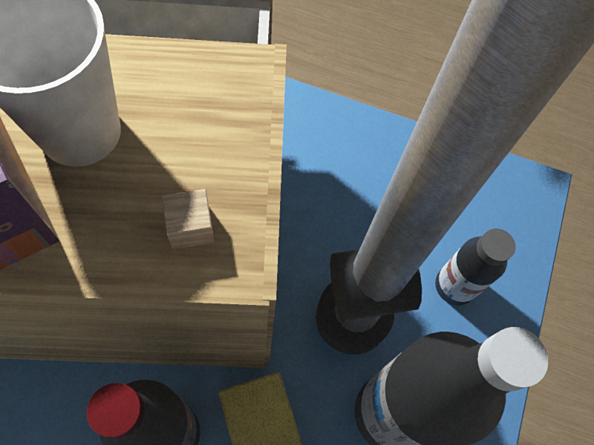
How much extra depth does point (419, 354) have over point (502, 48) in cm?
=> 19.9
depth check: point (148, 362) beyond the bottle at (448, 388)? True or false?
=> True.
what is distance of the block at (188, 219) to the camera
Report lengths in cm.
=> 36.1
